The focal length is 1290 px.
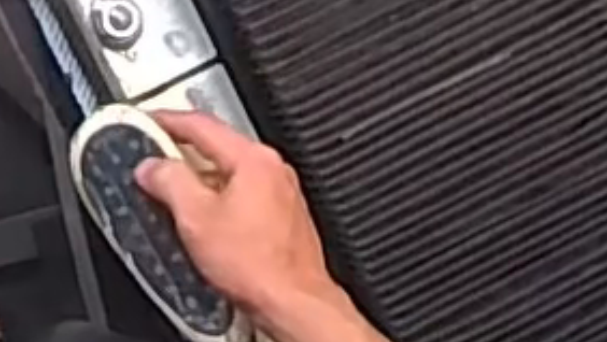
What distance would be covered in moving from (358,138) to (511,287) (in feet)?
0.432

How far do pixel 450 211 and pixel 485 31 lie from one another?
114 millimetres

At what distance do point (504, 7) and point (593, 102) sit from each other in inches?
3.14

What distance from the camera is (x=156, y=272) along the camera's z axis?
2.317 ft

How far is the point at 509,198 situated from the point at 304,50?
157mm

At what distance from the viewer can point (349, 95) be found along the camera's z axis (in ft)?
2.599

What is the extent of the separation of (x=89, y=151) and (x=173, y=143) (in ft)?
0.154

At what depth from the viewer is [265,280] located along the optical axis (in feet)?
2.163

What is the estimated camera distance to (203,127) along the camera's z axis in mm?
699

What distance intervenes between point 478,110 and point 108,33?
23.8 centimetres

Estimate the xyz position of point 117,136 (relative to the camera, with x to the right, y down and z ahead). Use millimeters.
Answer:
(-103, -19, 708)

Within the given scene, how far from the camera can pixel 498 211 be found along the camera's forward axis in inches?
31.92

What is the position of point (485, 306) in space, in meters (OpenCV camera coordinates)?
(0.111, 0.084, 0.806)

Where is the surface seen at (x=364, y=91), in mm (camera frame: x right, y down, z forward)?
(37, -48, 796)

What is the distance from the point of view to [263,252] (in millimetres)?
665

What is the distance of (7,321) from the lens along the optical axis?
4.798ft

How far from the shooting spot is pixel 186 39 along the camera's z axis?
834 millimetres

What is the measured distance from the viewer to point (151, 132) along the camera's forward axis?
0.709 m
